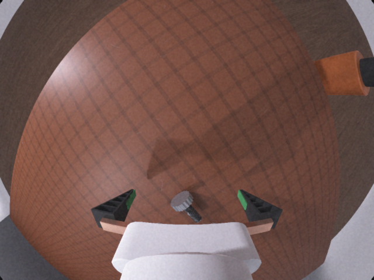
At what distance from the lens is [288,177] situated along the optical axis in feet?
0.495

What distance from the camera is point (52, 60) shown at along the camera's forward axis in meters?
0.869

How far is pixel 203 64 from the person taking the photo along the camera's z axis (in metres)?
0.123

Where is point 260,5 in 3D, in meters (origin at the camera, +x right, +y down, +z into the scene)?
(0.089, -0.164, 0.104)

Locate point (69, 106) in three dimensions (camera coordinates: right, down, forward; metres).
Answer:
(-0.140, -0.040, 0.128)

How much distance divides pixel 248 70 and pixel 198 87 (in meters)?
0.055

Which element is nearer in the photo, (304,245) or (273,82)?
(273,82)

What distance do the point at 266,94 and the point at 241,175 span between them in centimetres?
9.2

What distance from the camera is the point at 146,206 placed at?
0.511 ft

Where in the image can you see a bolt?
(184, 202)

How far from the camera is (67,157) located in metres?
0.142

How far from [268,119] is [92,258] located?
419 mm

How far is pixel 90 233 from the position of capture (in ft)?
0.565

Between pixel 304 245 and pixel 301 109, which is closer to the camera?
pixel 301 109

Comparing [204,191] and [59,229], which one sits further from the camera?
[59,229]

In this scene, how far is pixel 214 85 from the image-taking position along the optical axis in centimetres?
12.8

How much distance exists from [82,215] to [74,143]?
0.398 ft

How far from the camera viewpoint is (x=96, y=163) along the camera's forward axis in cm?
14.4
